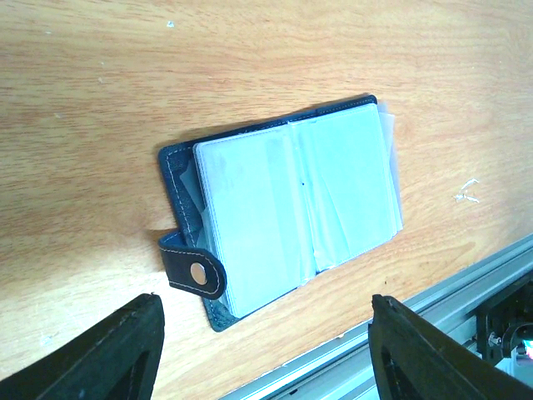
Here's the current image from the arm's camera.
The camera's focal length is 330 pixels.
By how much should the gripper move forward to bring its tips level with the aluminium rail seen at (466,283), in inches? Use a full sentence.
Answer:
In the pointing direction, the distance still to close between the jaws and the aluminium rail seen at (466,283) is 7in.
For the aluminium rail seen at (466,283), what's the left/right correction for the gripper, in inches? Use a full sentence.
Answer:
The TCP must translate sideways to align with the aluminium rail seen at (466,283), by 8in right.
